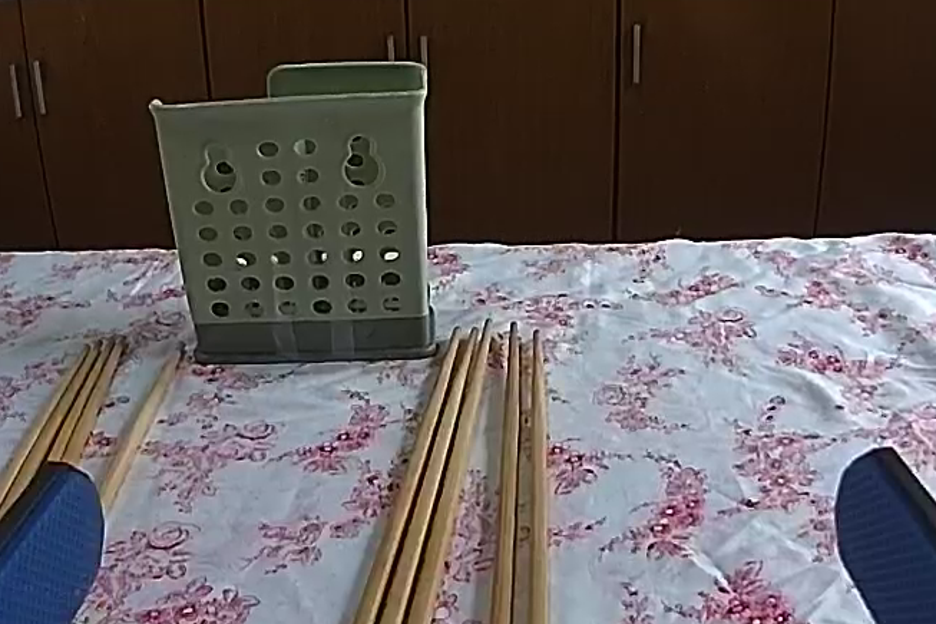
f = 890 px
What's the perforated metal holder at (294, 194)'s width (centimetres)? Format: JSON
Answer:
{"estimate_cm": 12.2}
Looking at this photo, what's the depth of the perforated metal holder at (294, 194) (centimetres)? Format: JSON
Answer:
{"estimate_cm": 40.3}
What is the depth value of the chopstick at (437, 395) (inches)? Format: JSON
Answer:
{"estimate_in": 15.6}
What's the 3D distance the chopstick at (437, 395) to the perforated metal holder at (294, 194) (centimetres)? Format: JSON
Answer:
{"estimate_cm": 11.3}
